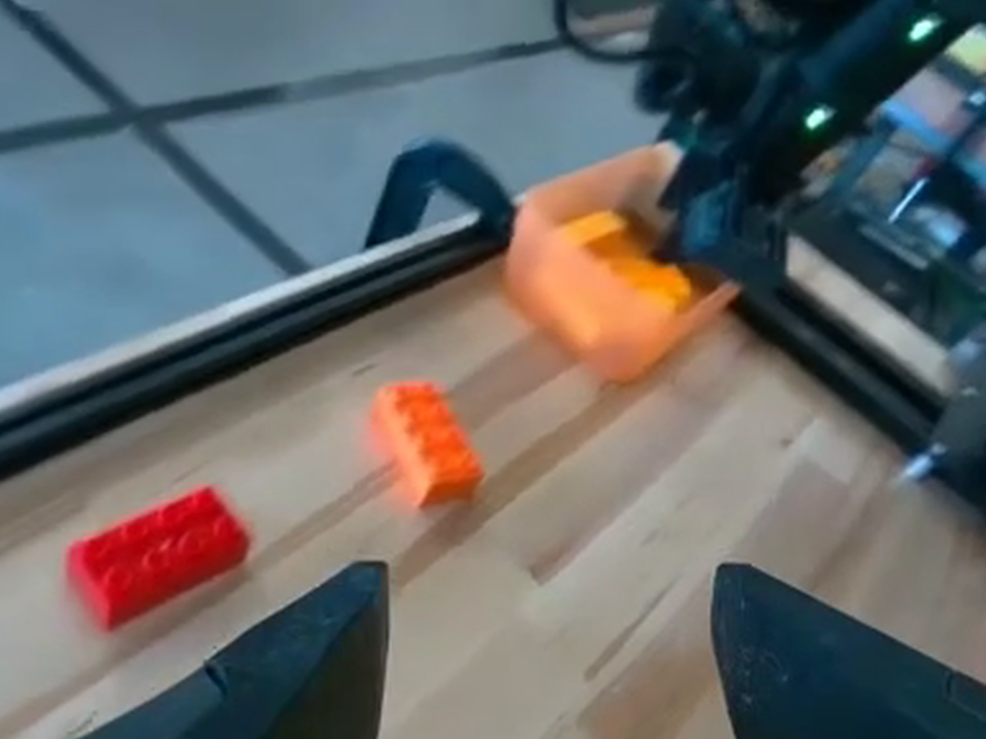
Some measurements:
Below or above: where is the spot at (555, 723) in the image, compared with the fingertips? Below
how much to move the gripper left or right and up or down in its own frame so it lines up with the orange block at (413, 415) Left 4.9 cm; down 6.6 cm
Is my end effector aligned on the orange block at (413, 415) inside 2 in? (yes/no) No
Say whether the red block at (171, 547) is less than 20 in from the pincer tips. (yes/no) Yes
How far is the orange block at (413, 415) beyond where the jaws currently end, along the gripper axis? 30.5 cm
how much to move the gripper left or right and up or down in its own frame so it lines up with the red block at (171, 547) Left 13.7 cm; down 8.9 cm
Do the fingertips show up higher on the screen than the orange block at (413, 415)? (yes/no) No
